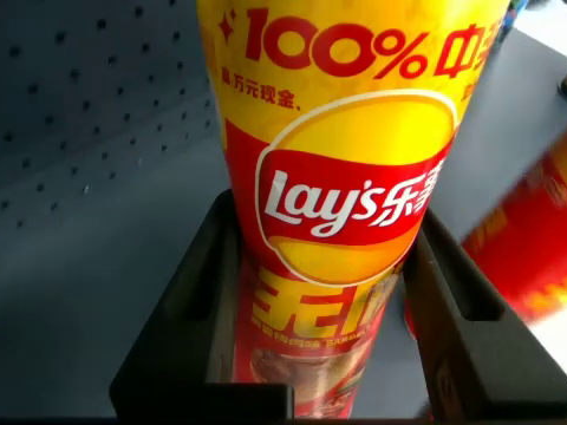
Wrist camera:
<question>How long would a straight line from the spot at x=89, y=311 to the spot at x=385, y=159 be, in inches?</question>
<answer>11.2 inches</answer>
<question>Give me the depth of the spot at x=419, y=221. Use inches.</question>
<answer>3.5 inches</answer>
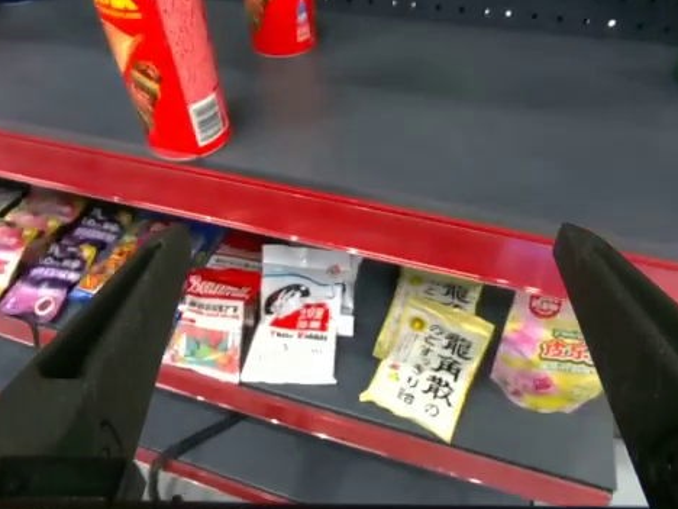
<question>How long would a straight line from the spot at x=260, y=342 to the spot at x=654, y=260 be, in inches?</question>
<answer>21.4 inches</answer>
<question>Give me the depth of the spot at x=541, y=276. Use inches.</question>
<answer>12.4 inches</answer>
